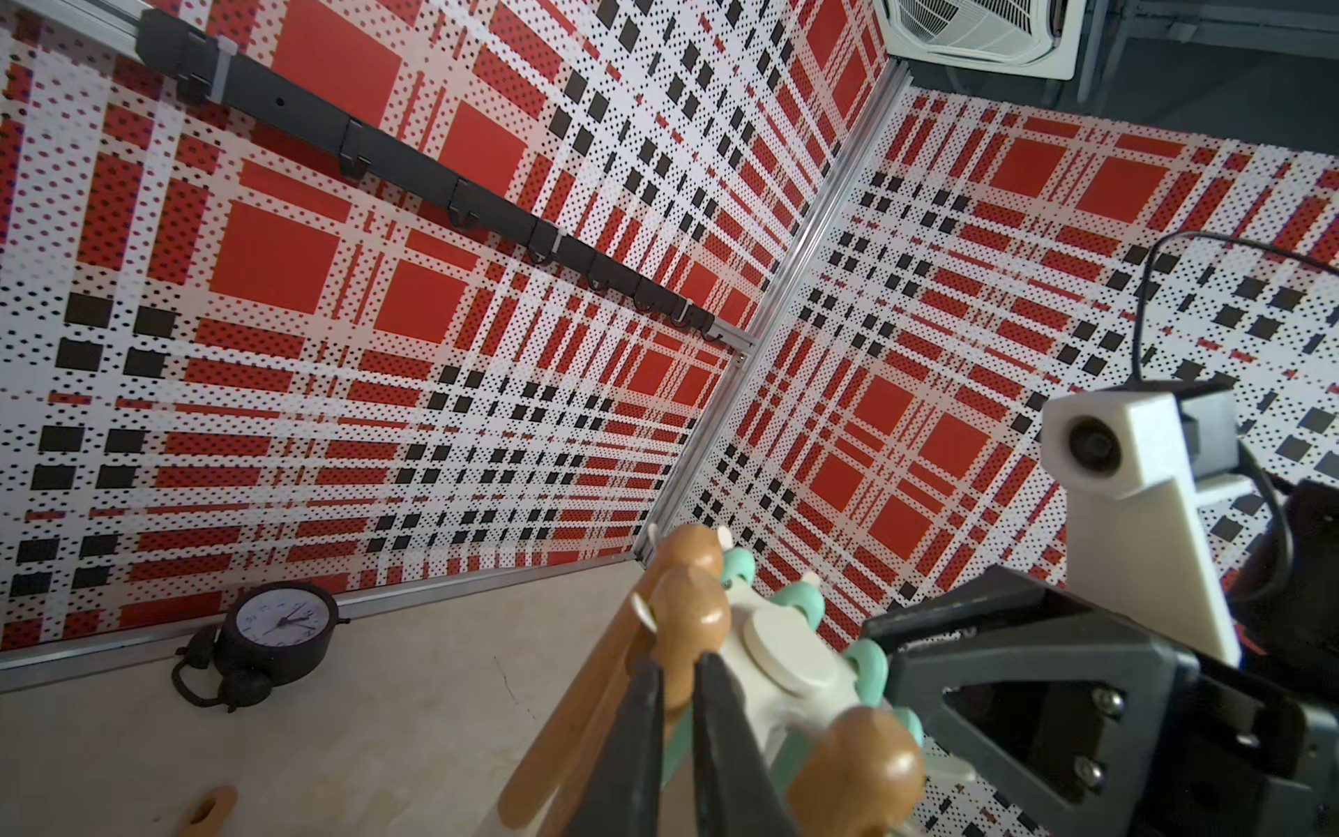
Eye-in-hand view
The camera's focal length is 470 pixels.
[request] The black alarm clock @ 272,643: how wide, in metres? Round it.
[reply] 0.08 metres
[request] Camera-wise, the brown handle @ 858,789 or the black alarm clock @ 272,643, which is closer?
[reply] the brown handle
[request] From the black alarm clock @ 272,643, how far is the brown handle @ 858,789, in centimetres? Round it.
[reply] 54 centimetres
